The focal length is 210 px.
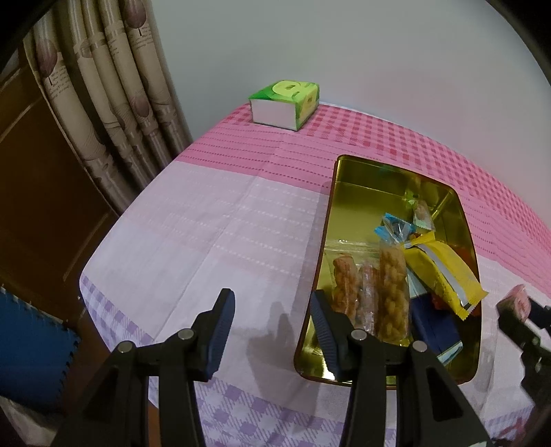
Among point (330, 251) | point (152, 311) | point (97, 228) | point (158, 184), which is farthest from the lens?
point (97, 228)

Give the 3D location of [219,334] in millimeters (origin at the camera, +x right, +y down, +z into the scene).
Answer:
(-23, 43, 84)

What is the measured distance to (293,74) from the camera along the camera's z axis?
0.399 m

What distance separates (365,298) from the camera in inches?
5.47

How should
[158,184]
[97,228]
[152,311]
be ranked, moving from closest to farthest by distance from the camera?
[152,311], [158,184], [97,228]

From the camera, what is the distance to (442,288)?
12.5 cm

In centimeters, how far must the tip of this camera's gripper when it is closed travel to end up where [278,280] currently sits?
7.5

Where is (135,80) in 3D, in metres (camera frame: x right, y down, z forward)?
(-0.442, -0.506, 0.436)

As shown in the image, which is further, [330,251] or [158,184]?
[158,184]

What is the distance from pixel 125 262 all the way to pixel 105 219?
2.299 ft

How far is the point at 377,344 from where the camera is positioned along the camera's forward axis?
0.066 meters

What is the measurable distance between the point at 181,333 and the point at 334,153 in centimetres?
32.1

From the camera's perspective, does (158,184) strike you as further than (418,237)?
Yes

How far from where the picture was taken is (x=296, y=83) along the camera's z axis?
352mm

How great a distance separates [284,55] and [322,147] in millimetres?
291

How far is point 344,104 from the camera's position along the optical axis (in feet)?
1.333

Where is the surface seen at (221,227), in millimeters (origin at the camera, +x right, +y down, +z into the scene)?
(-58, -11, 243)

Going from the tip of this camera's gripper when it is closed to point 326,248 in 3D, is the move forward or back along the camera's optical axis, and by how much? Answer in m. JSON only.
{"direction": "forward", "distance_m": 0.039}

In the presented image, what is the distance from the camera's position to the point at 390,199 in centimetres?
24.9

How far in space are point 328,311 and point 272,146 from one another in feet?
0.970

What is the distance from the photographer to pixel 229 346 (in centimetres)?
17.1

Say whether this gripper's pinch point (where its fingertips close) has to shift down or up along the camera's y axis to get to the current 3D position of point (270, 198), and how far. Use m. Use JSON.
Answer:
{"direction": "up", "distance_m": 0.082}

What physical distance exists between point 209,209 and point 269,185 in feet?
0.276

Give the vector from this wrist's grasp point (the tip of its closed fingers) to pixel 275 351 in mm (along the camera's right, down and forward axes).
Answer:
(4, 67, 37)

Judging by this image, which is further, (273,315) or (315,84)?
(315,84)

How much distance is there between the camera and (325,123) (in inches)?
14.37

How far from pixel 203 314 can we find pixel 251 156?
0.275 m
